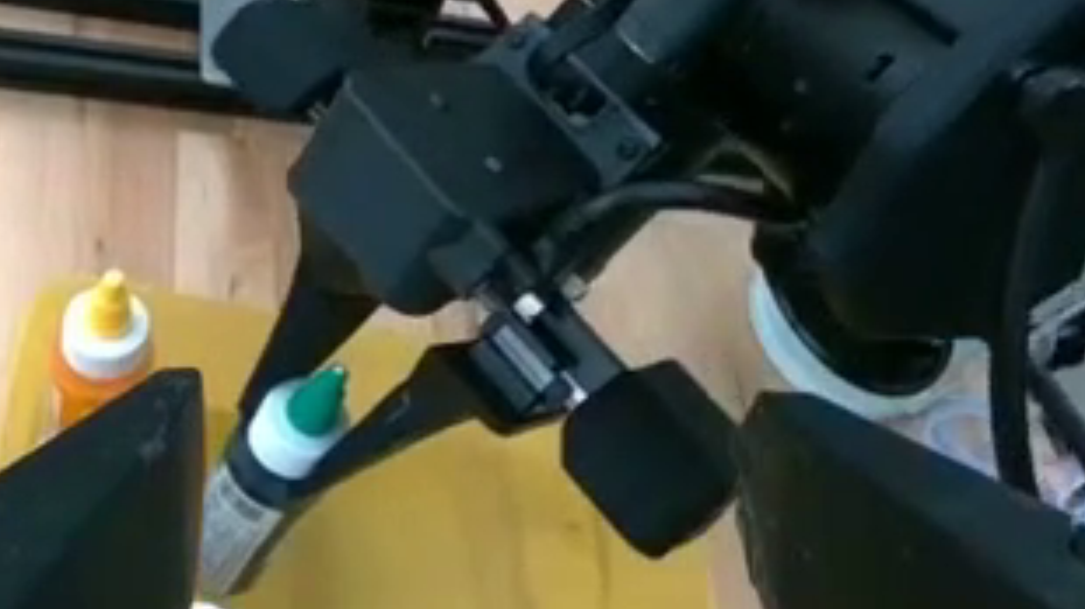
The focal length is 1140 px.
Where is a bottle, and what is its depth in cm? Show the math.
Pixel: (274, 449)
Opposite edges: (224, 455), (299, 494)
Size in the image = √((299 − 224)² + (494 − 455)²) = 85 px
Actual size ≈ 2.6 cm
Depth = focal length × actual size / size in the image = 1140 × 2.6 / 85 = 34.9 cm
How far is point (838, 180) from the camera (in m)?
0.227
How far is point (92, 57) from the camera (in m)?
0.532
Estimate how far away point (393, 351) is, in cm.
49.0
